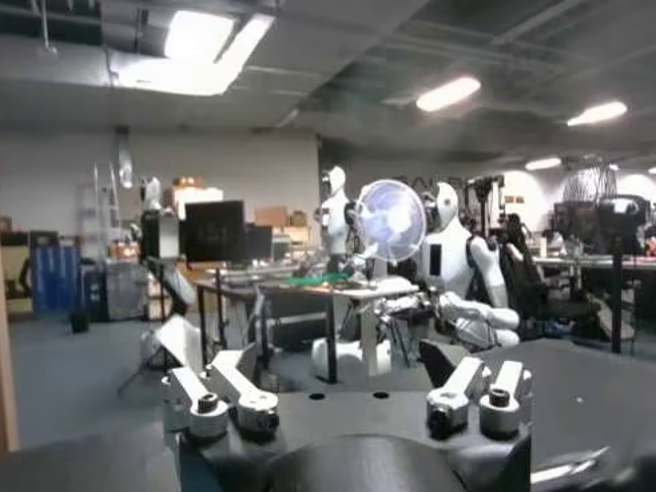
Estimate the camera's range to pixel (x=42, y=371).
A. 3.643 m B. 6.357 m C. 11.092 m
A

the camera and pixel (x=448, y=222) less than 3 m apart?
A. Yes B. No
A

